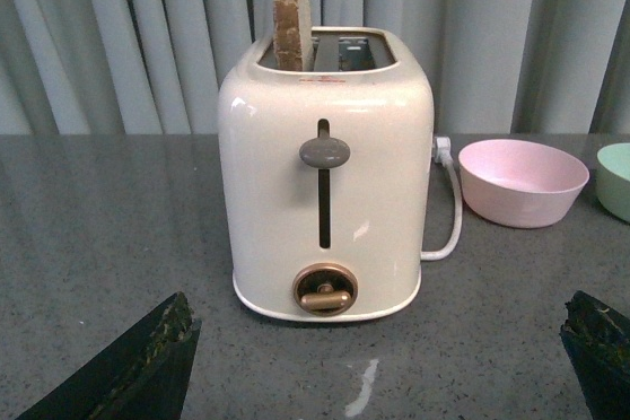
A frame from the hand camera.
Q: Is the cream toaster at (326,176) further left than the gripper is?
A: Yes.
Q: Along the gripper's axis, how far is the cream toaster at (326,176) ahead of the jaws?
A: 130 mm.
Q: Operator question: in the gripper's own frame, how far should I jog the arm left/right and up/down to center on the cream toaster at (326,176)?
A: 11 mm to the left and 34 mm down.
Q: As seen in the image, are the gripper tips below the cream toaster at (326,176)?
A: Yes.
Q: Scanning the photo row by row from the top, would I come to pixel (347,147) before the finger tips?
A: Yes.
